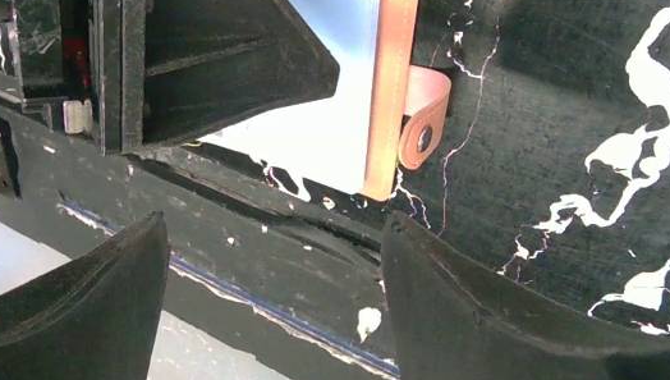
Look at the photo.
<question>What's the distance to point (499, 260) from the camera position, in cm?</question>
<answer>25 cm</answer>
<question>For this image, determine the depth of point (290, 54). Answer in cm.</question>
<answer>17 cm</answer>
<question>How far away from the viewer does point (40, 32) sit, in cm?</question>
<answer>12 cm</answer>
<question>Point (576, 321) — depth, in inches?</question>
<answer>3 in</answer>
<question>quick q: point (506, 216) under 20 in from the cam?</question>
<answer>yes</answer>
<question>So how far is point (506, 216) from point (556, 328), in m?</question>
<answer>0.17 m</answer>
